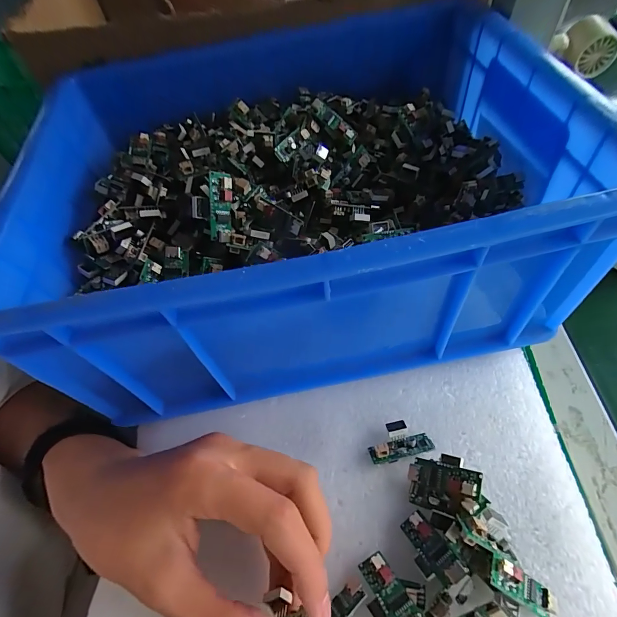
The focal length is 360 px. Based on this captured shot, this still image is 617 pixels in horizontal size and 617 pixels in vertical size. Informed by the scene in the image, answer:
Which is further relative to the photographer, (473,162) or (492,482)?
(473,162)

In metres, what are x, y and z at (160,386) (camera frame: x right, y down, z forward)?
(-0.093, 0.051, 0.228)

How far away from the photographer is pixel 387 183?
276 mm

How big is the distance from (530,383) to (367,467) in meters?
0.124

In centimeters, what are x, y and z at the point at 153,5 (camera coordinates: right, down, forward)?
(-18.7, -36.4, 48.1)

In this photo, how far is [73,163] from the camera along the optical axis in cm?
27.8

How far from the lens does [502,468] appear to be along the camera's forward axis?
20.6cm

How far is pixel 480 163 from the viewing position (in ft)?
0.874

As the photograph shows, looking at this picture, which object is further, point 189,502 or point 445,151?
point 445,151

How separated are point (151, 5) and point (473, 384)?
56.7 centimetres

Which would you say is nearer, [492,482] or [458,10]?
[492,482]

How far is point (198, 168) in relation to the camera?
260mm

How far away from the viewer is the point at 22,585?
0.240m

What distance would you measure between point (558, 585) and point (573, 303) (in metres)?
0.161

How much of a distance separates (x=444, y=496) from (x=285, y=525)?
0.334 feet

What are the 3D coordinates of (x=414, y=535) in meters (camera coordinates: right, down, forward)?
(0.057, 0.122, 0.183)

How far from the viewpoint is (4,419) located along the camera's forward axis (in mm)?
271

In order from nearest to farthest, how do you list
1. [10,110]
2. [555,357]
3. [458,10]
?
[555,357] < [458,10] < [10,110]

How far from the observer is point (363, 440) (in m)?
0.225

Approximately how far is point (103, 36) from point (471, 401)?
0.410 m

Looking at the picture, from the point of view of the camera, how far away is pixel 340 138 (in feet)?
0.945

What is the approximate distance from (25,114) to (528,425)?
6.647 ft

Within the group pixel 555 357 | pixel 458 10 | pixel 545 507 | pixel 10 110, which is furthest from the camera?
pixel 10 110
